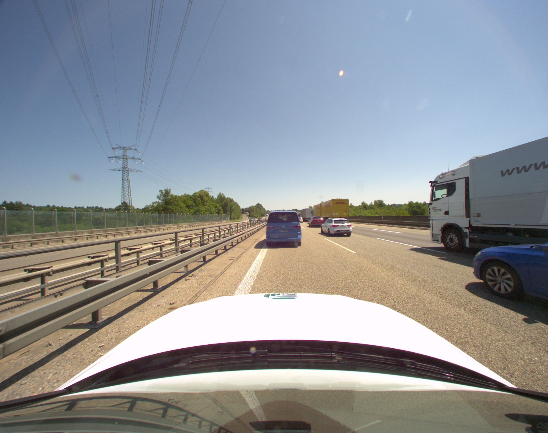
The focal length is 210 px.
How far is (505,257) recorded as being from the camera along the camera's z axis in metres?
3.67

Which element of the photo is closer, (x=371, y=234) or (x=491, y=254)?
(x=491, y=254)

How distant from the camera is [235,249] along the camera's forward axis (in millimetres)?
9415

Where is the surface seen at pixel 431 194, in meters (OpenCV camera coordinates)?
(7.44, -0.98, 9.92)

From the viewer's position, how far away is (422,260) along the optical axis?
6953 millimetres

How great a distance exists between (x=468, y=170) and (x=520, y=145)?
1.82m

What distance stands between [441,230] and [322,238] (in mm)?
6439

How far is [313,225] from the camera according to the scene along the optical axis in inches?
1145

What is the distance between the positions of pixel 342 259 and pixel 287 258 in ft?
6.49

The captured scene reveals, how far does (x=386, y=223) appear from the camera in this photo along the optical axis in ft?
106

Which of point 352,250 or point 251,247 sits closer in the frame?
point 352,250

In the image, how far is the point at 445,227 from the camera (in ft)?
30.5

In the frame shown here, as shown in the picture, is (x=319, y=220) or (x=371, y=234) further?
(x=319, y=220)

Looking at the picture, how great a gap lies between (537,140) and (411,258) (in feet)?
15.3

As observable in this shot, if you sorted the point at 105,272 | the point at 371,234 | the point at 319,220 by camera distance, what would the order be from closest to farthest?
the point at 105,272, the point at 371,234, the point at 319,220

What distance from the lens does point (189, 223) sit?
54.2m

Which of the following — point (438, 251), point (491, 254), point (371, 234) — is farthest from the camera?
point (371, 234)

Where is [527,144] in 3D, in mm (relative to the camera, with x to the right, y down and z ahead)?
(7296, -2032, 5991)

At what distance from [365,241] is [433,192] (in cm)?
434

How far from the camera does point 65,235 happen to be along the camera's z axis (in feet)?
74.7

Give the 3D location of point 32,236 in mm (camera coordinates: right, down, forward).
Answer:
(-23644, 2025, 19786)

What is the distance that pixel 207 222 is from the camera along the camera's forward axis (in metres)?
67.8

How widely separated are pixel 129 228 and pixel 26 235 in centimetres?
1324
